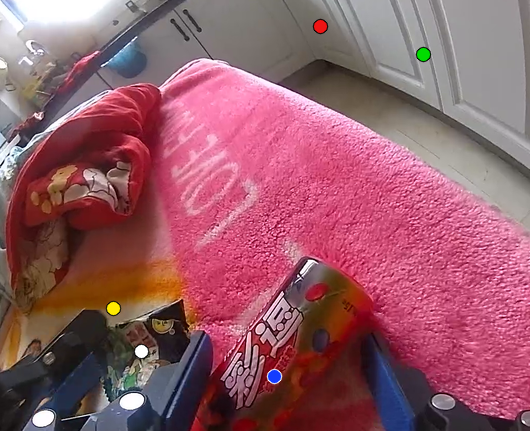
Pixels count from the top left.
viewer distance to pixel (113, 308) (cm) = 21.1
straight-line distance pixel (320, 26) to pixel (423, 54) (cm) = 58.7
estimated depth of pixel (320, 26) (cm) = 114.4
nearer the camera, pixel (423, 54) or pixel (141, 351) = pixel (141, 351)
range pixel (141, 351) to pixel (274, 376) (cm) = 8.5
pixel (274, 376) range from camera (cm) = 9.7
